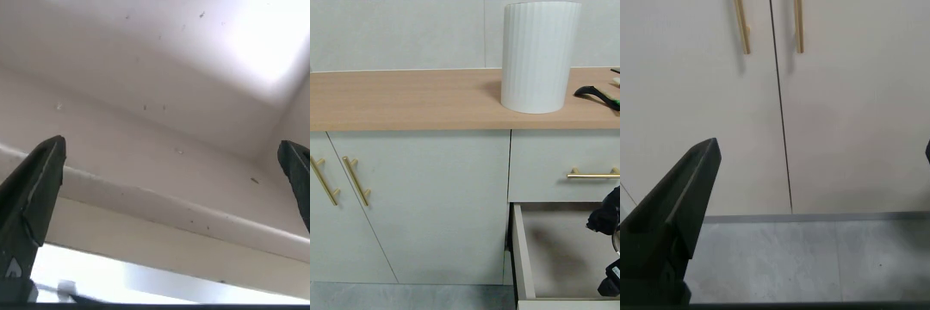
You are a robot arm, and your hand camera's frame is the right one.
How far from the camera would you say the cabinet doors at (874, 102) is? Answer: 0.484 m
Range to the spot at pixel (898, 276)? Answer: 0.682 m
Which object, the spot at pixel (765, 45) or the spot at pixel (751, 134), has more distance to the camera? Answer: The spot at pixel (751, 134)
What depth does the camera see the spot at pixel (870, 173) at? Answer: 0.604 m
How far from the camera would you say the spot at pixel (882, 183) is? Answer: 0.627 m
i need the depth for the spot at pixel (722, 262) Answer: 0.764 m
